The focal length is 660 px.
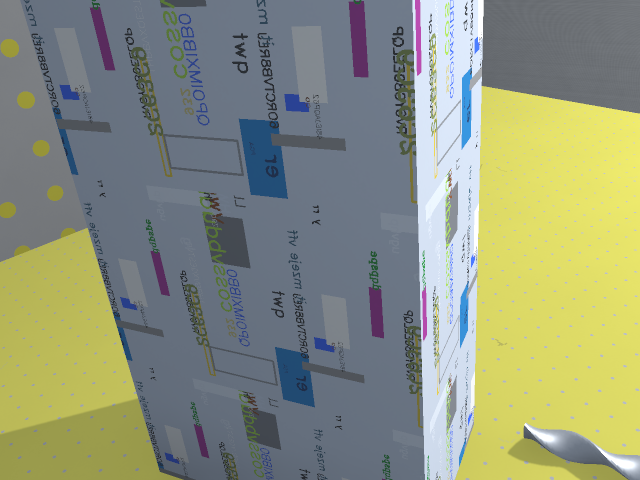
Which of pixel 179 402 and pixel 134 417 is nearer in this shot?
pixel 179 402

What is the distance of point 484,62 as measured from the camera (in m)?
2.773

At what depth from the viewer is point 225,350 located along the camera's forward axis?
18.7 centimetres

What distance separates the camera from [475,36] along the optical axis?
6.53 inches

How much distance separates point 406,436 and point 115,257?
3.70 inches

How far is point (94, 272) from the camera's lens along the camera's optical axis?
0.365 metres

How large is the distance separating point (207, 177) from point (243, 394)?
0.069m

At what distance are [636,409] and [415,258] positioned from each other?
14.4cm

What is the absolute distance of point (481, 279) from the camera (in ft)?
1.058

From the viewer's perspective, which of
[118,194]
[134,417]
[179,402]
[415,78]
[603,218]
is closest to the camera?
[415,78]

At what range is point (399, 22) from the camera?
122 millimetres

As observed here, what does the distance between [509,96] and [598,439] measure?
1.290 ft

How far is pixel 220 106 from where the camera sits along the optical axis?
0.484 feet

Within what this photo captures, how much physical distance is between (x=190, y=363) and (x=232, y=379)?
0.014m

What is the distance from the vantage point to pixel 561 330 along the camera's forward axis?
0.926 feet

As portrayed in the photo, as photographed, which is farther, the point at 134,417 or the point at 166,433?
the point at 134,417

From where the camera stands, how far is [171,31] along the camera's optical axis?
144 millimetres

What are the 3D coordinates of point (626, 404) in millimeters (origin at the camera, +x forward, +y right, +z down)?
(241, 112, 60)

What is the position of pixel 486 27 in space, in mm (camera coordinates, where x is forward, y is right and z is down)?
(2702, 679, -867)

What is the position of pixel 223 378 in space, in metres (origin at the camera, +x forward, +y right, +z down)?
(0.193, -0.028, 0.040)

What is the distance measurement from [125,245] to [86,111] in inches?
1.51

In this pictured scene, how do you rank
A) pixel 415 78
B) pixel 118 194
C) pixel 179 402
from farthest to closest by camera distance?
pixel 179 402 → pixel 118 194 → pixel 415 78
